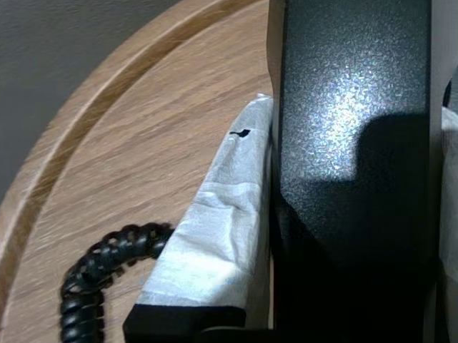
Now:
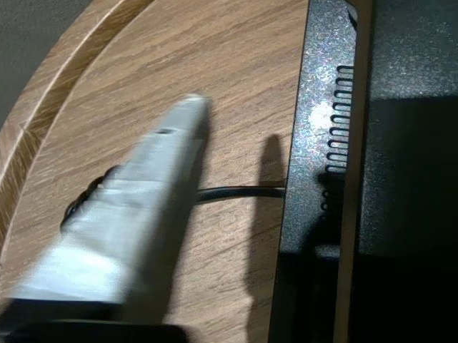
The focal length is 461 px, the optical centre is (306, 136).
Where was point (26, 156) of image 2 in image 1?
[27, 223]
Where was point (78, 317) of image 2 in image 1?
on the gripper
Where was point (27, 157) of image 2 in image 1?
[28, 225]
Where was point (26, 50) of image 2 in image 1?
[29, 107]
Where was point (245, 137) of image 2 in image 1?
hidden
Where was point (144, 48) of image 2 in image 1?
[137, 117]
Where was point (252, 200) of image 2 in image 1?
hidden
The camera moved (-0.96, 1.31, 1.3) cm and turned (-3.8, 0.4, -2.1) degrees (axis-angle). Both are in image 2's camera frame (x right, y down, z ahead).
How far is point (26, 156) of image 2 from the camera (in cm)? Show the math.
Match in image 1: (27, 223)
Lens distortion: small
Without the rotation = (27, 223) rotated by (3.8, -0.4, 2.1) degrees = (23, 182)
Parallax in y = 182 − 156 = 26 px
Pixels from centre = 182 − 136 = 46 px
Depth = (focal length × move down − pixels from centre × move ahead) ÷ parallax = (461 × 1.31 − 46 × 1.3) ÷ 26 = (603.91 − 59.8) ÷ 26 = 544.11 ÷ 26 = 20.9 cm
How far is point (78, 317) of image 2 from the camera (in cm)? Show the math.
Match in image 1: it moves with the camera, so can't triangulate
Estimated depth ≈ 6.2 cm
